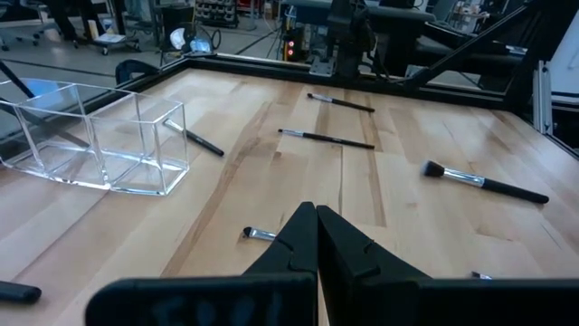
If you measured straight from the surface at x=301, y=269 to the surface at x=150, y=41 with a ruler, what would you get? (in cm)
473 centimeters
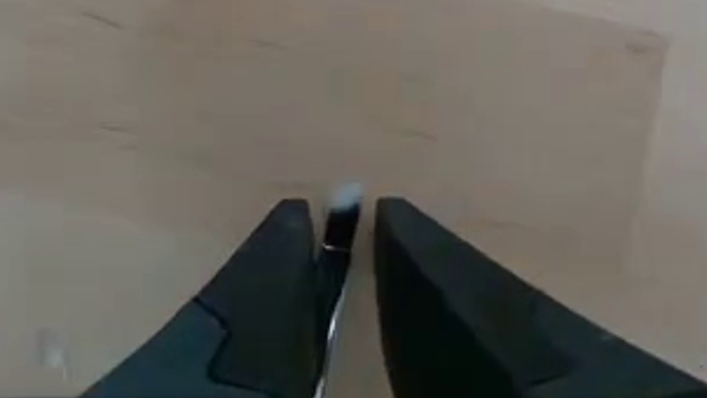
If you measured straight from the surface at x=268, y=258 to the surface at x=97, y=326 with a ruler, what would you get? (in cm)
4 centimeters
